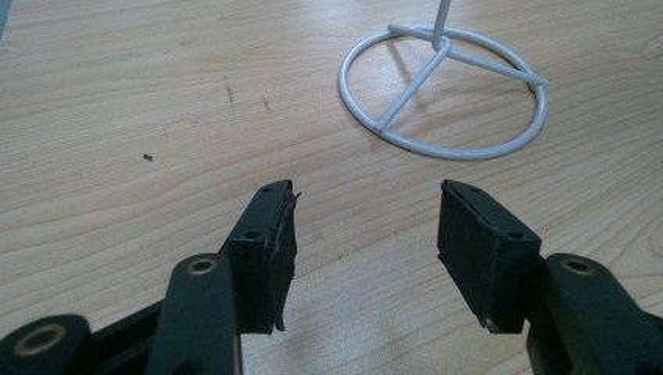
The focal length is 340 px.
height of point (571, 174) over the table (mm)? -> 0 millimetres.
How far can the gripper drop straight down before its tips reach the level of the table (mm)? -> 55 millimetres.
